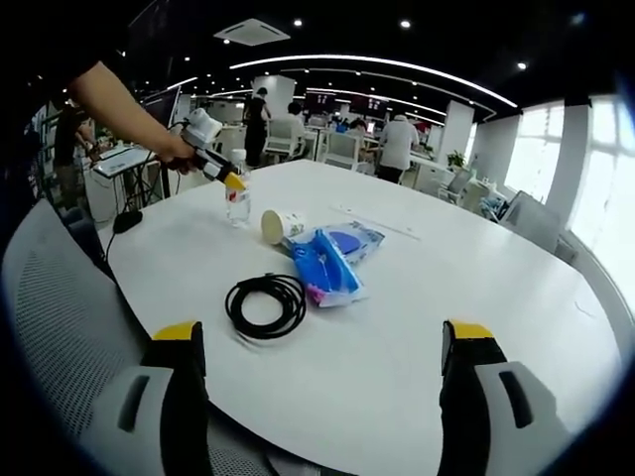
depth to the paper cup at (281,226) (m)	0.4
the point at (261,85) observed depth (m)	4.9
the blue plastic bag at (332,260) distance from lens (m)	0.3
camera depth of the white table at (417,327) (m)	0.3
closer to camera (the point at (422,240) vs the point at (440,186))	point at (422,240)
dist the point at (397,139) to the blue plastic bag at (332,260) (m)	2.6
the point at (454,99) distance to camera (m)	3.8
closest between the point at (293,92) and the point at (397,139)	point at (397,139)
